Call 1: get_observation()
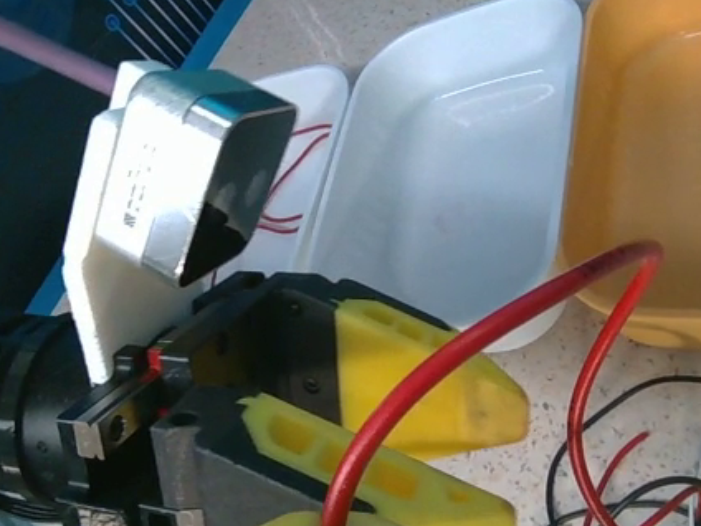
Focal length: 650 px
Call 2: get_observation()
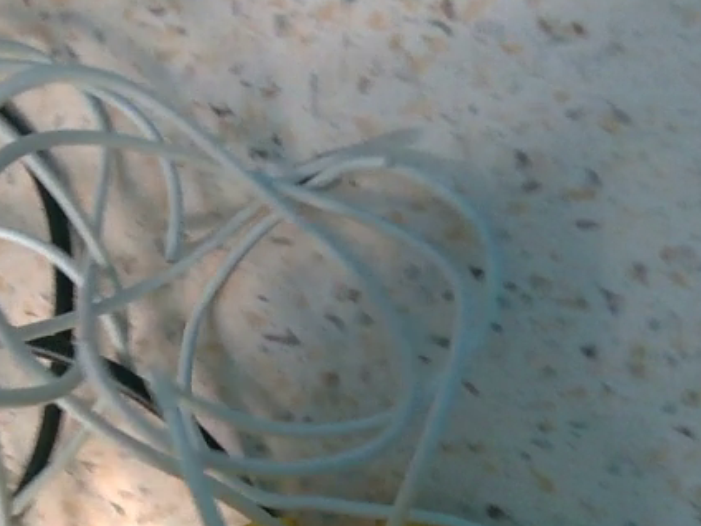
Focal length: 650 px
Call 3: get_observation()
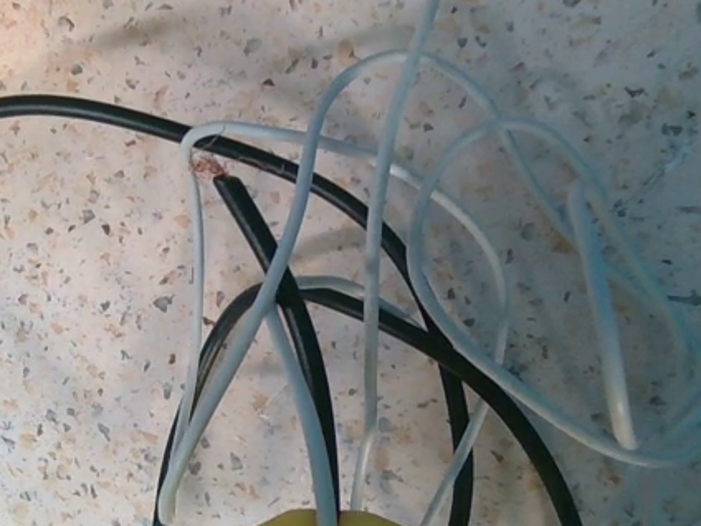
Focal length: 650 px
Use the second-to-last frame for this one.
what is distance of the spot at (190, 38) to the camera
3.7 inches, roughly.
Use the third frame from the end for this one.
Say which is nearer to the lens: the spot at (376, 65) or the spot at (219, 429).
The spot at (219, 429) is the nearer one.
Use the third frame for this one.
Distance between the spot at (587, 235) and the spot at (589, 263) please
Estimated: 0.2 inches.
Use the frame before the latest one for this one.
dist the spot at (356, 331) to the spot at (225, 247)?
It's about 0.9 inches.
